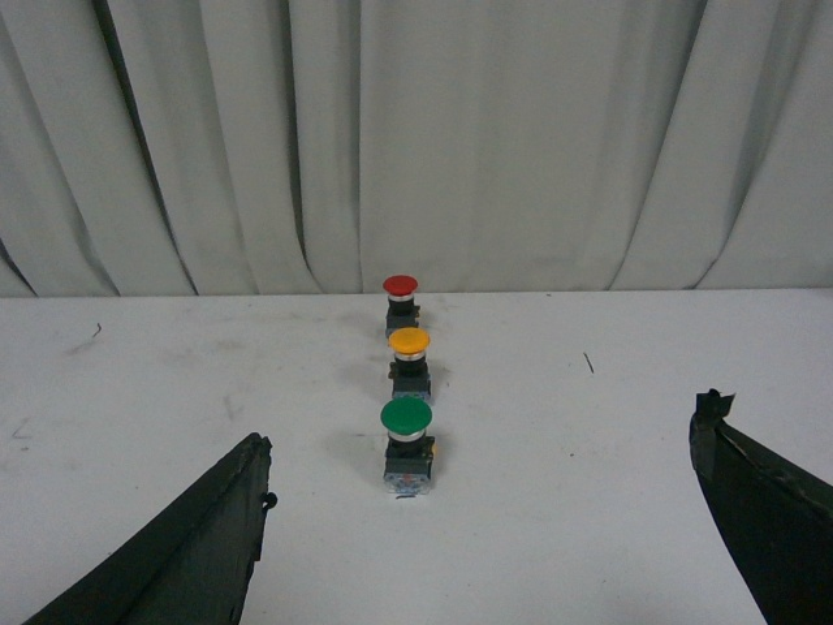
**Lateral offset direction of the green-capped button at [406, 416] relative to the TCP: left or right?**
left

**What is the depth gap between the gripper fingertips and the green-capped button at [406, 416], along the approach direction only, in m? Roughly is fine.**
roughly 0.22 m

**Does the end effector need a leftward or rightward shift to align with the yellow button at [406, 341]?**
left

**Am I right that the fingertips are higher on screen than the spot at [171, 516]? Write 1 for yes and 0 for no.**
1

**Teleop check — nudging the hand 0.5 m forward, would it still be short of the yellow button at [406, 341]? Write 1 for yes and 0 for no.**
0

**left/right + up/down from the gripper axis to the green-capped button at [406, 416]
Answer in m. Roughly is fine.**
left: 0.02 m / down: 0.19 m

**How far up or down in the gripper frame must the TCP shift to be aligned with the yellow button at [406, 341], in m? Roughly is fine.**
down: 0.18 m

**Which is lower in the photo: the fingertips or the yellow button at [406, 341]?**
the fingertips

